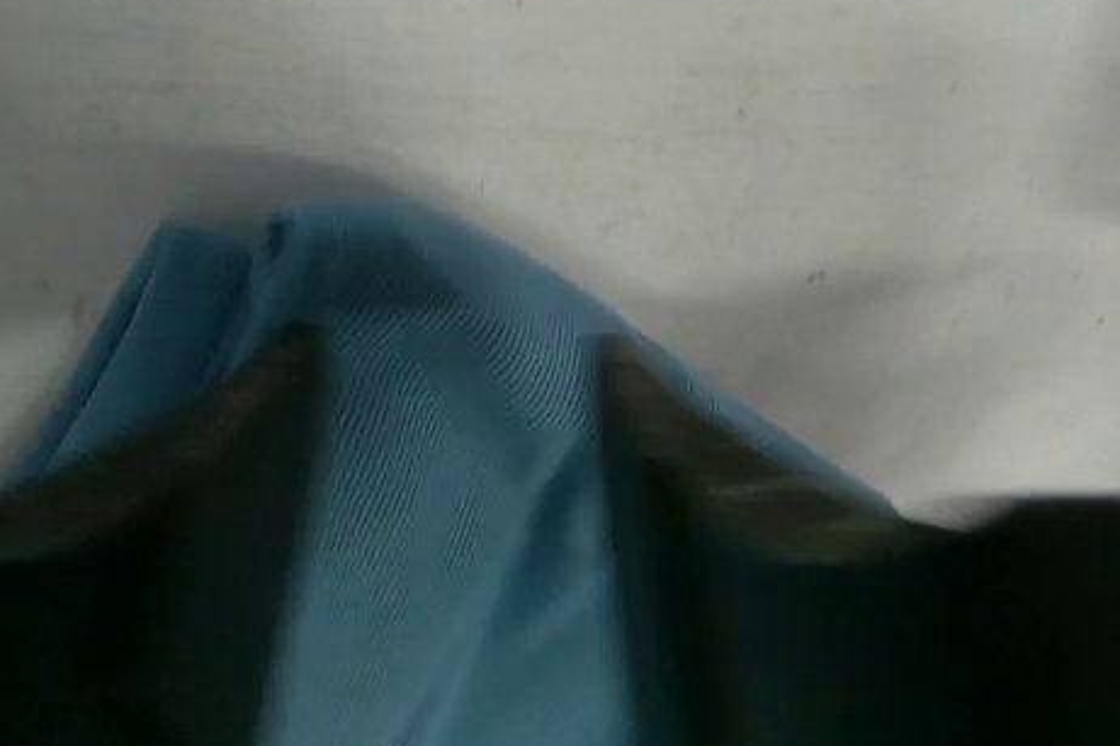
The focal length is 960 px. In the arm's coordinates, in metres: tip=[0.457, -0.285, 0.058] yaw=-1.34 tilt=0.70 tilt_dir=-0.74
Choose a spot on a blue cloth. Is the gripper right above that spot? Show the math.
Blue cloth: at (448, 679)
Where the gripper would land: (366, 273)
Gap right in the picture ≈ 0.010 m
Gap up in the picture ≈ -0.111 m
Picture right, in the arm's axes = (cos(yaw), sin(yaw)) = (cos(-1.34), sin(-1.34)) = (0.229, -0.973)
Picture up, in the arm's axes = (-sin(yaw), cos(yaw)) = (0.973, 0.229)
Move = gap right × picture right + gap up × picture up = 0.010 × (0.229, -0.973) + (-0.111) × (0.973, 0.229) = (-0.106, -0.035) m
Goal = tip + move = (0.457, -0.285) + (-0.106, -0.035) = (0.351, -0.320) m
Distance to move = √((-0.106)² + (-0.035)²) = 0.112 m
Lined up (within 0.02 m)? 0.112 ≥ 0.02, so no
